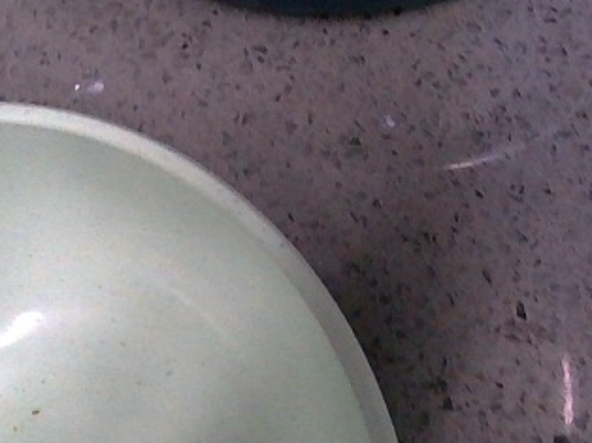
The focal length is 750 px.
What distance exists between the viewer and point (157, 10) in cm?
17.7

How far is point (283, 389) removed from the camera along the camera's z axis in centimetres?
12.2

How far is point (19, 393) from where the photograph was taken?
0.464 feet

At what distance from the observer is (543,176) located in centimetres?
14.8

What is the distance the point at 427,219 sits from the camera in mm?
151

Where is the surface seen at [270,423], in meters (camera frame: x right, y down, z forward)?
(-0.004, 0.034, 0.124)

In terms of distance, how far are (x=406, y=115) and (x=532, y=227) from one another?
34 millimetres

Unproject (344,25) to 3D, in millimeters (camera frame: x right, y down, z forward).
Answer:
(10, -41, 165)

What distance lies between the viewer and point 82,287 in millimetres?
136

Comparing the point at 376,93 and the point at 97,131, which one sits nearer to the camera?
the point at 97,131

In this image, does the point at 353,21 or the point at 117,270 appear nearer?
the point at 117,270

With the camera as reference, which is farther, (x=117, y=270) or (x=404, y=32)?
(x=404, y=32)

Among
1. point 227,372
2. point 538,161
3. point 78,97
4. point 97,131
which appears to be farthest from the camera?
point 78,97

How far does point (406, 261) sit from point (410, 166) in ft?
0.064

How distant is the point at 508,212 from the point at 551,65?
0.102 ft

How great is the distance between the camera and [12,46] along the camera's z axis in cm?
18.5

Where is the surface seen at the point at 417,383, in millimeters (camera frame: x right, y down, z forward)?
(24, 32, 144)

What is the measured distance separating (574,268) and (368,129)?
5.0 cm

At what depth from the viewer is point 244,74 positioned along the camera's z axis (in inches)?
6.63

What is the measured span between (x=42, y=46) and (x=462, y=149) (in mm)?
101

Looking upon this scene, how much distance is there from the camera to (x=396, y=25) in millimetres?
163

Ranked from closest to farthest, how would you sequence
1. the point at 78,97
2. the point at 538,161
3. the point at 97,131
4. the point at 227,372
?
the point at 97,131
the point at 227,372
the point at 538,161
the point at 78,97

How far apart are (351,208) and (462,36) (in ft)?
0.138
